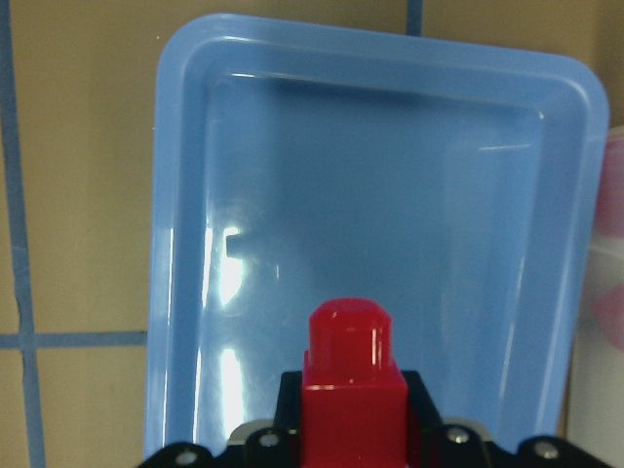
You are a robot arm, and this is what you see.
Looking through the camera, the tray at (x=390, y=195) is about 31.0 cm away.
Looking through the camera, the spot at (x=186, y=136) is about 27.0 cm away.
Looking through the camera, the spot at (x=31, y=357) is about 29.7 cm away.
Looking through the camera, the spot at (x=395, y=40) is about 26.3 cm away.
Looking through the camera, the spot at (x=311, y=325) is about 15.3 cm away.
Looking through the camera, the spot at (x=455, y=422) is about 12.2 cm away.
